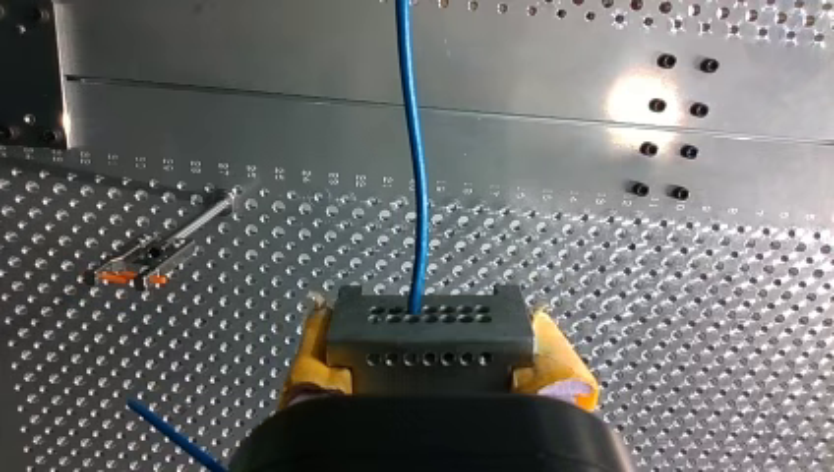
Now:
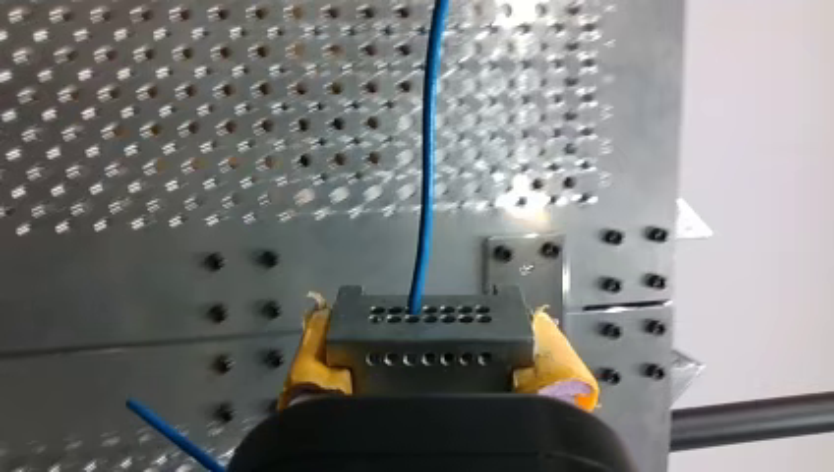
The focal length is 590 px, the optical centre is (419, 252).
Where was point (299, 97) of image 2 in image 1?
out of view
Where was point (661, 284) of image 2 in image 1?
out of view
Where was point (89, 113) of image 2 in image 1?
out of view
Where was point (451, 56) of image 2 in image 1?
out of view
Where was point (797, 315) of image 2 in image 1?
out of view
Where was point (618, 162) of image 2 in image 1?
out of view
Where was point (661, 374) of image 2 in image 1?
out of view
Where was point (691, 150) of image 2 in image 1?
out of view
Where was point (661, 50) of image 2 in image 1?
out of view
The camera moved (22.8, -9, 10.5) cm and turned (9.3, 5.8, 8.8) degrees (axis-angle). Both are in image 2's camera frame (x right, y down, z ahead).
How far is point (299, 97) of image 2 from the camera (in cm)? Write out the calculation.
Same point in image 1: out of view, so can't triangulate
Depth ~ 33.4 cm
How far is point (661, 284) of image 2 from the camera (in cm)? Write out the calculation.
Same point in image 1: out of view, so can't triangulate
Depth ~ 37.9 cm
